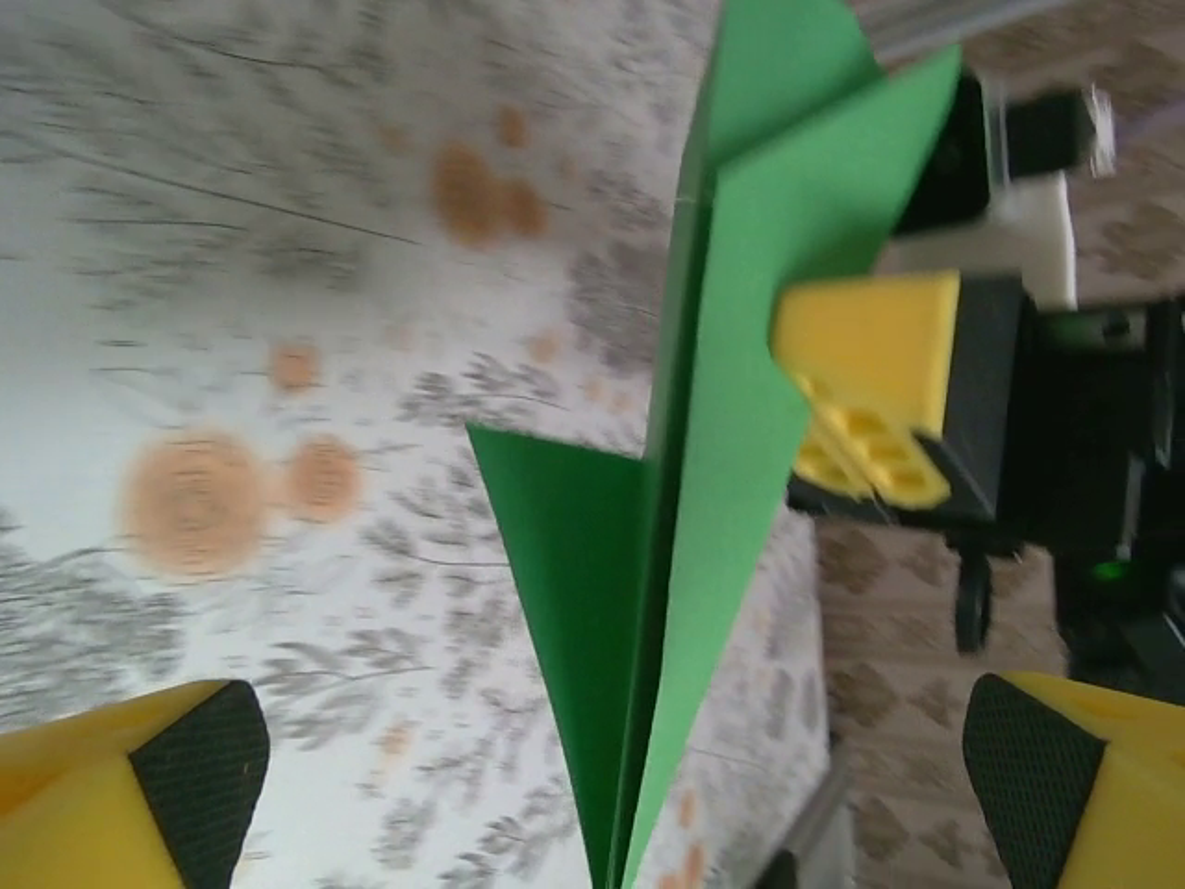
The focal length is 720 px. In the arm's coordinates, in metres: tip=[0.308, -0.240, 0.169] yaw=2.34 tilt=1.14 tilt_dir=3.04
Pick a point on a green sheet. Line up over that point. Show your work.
Green sheet: pixel (632, 554)
Where the gripper would land: (68, 652)
Offset right in the picture: about 0.036 m
Offset up in the picture: about 0.021 m
Picture right, in the arm's axes = (cos(yaw), sin(yaw)) = (cos(2.34), sin(2.34)) = (-0.696, 0.718)
Picture up, in the arm's axes = (-sin(yaw), cos(yaw)) = (-0.718, -0.696)
Move = offset right * picture right + offset up * picture up = 0.036 * (-0.696, 0.718) + 0.021 * (-0.718, -0.696) = (-0.040, 0.011) m
Target = tip + move = (0.308, -0.240) + (-0.040, 0.011) = (0.268, -0.229) m
Length of the move = sqrt((-0.040)^2 + 0.011^2) = 0.041 m
Lined up before the move (within 0.02 m)? 0.041 >= 0.02, so no
